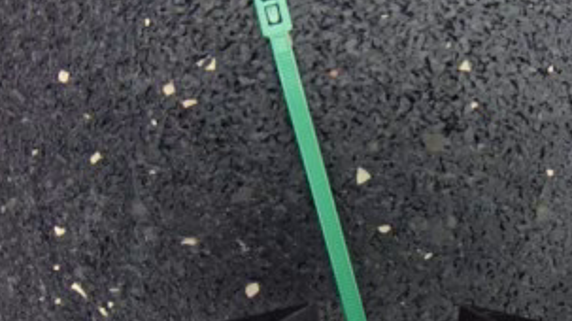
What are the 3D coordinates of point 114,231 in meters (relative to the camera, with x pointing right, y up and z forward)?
(-0.056, -0.021, 0.129)

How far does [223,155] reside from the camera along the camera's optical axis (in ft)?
0.397

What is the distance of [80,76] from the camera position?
12.5 centimetres

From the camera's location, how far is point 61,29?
0.124 meters

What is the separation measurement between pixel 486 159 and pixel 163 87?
0.311 ft

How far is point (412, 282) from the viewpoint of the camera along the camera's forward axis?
118 mm

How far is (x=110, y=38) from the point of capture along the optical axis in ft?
0.401

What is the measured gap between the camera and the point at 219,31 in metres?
0.117

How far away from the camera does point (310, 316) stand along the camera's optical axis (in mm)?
115

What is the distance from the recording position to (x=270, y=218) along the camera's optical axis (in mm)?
121

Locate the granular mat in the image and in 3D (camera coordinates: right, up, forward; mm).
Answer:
(565,108), at (80, 17, 106)

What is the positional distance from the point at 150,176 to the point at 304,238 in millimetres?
50

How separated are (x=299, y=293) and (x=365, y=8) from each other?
0.084 m

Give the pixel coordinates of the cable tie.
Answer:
(312, 148)

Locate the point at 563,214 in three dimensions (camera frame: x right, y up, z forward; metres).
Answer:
(0.083, -0.015, 0.110)
